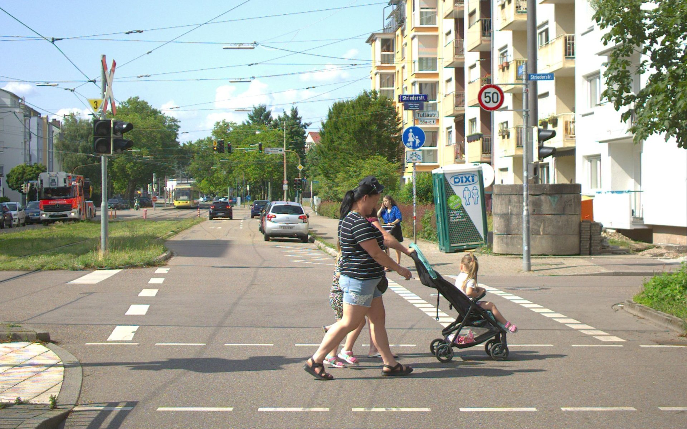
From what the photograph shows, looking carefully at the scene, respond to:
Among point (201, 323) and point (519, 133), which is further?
point (519, 133)

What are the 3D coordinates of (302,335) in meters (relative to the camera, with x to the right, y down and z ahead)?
(-0.43, 1.37, 13.47)

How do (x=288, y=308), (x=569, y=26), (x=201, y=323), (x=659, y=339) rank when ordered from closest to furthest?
(x=659, y=339) < (x=201, y=323) < (x=288, y=308) < (x=569, y=26)

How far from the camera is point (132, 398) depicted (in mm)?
9014

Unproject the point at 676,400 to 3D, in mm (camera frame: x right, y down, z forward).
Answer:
(2442, 1376, 8933)

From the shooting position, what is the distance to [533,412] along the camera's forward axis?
845 cm

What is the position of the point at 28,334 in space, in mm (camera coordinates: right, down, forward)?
(-3162, 1249, 12380)

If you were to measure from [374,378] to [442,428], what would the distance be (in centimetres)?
228

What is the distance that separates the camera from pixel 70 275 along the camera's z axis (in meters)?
23.4

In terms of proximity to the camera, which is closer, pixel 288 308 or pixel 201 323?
pixel 201 323

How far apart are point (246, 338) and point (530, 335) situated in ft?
10.3

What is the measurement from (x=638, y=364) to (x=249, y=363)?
3507 millimetres

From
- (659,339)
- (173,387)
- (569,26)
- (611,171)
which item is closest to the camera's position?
(173,387)

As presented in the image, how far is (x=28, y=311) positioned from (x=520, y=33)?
4169 centimetres

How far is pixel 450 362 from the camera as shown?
11.1m

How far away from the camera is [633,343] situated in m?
12.8

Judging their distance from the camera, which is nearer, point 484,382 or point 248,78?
point 484,382

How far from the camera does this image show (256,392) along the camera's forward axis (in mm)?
9315

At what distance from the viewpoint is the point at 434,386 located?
965 cm

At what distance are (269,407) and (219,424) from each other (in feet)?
2.17

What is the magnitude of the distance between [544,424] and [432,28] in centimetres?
6838

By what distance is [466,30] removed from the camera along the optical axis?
6926cm

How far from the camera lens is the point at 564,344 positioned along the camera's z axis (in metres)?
12.6
